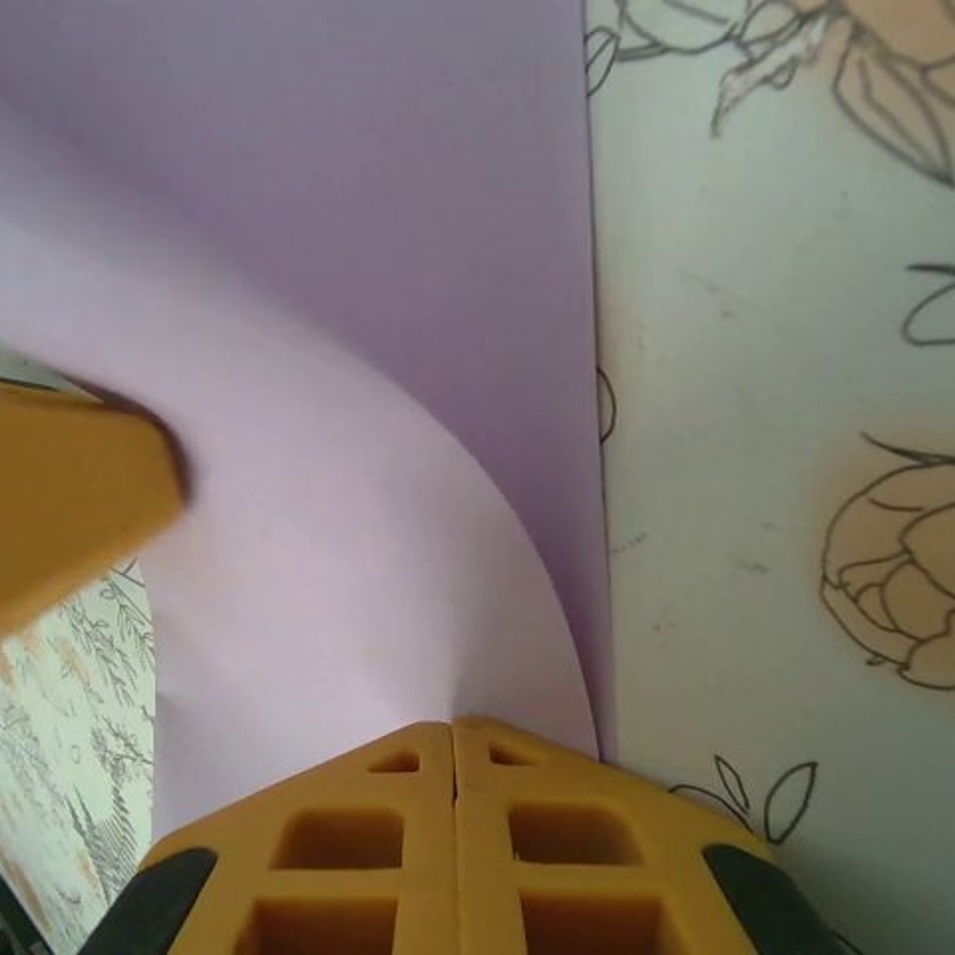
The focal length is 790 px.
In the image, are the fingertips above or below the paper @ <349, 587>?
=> below
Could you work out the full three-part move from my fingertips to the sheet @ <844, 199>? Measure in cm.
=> right: 2.3 centimetres, up: 6.6 centimetres, back: 1.8 centimetres
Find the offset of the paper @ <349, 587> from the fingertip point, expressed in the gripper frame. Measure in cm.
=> left: 1.4 centimetres, up: 1.7 centimetres, forward: 1.2 centimetres
